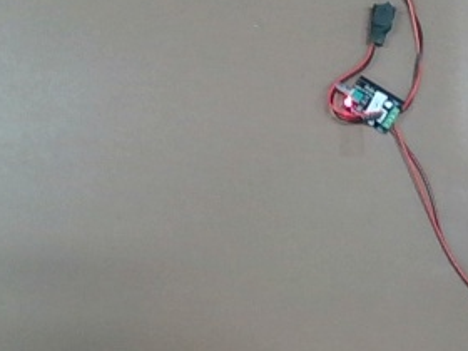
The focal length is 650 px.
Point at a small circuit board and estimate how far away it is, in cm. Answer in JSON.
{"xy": [373, 102], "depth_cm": 60.7}
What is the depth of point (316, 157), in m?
0.623
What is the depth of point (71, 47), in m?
0.618
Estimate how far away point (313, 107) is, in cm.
61.9
